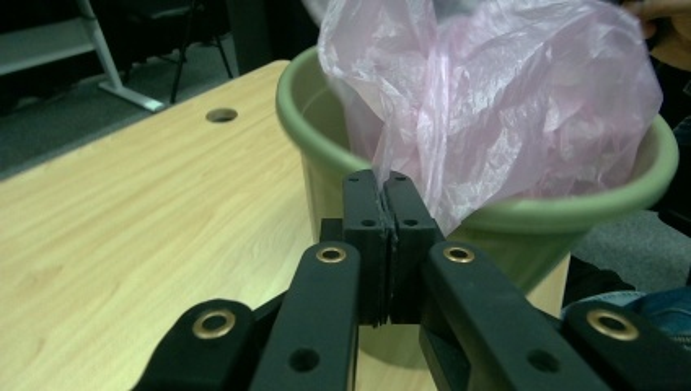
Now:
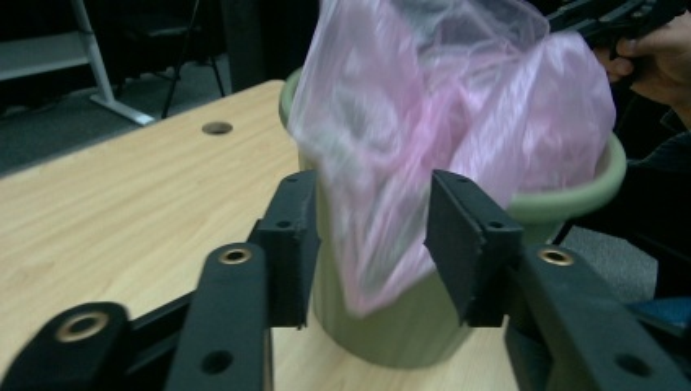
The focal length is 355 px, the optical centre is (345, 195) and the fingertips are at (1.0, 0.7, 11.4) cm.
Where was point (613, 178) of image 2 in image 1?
[664, 173]
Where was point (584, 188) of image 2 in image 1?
[628, 186]
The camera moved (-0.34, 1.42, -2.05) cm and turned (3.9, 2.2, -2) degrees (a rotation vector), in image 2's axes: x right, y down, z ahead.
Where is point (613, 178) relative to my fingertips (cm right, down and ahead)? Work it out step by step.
Match in image 1: (664, 173)
Lens distortion: small
Corrected for the turn = (664, 173) rotated by (-3.9, -2.2, 2) degrees = (640, 208)
Shift in y = 208 − 178 = 30 px
Pixels from centre = 208 − 195 = 13 px
Depth = (focal length × move down − pixels from centre × move ahead) / shift = (355 × 1.42 − 13 × (-2.05)) / 30 = (504.1 − (-26.65)) / 30 = 530.75 / 30 = 17.7 cm
Right of the camera = (x − centre x) × depth / focal length = (613 − 345) × 17.7 / 355 = 13.4 cm
Down from the camera = (y − centre y) × depth / focal length = (178 − 195) × 17.7 / 355 = -0.8 cm
Offset = (right, down, depth) − fingertips = (13.4, -0.8, 17.7) − (1.0, 0.7, 11.4) = (12.4, -1.5, 6.3) cm
Would closing now pinch that exact spot? no
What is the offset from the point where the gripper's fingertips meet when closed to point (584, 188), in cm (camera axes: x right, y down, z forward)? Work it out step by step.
Match in image 1: (628, 186)
Lens distortion: small
Corrected for the turn = (628, 186) rotated by (-3.9, -2.2, 2) degrees = (606, 219)
Shift in y = 219 − 188 = 31 px
Pixels from centre = 219 − 195 = 24 px
Depth = (focal length × move down − pixels from centre × move ahead) / shift = (355 × 1.42 − 24 × (-2.05)) / 31 = (504.1 − (-49.2)) / 31 = 553.3 / 31 = 17.8 cm
Right of the camera = (x − centre x) × depth / focal length = (584 − 345) × 17.8 / 355 = 12.0 cm
Down from the camera = (y − centre y) × depth / focal length = (188 − 195) × 17.8 / 355 = -0.4 cm
Offset = (right, down, depth) − fingertips = (12.0, -0.4, 17.8) − (1.0, 0.7, 11.4) = (11.0, -1.1, 6.4) cm
Would closing now pinch that exact spot? no
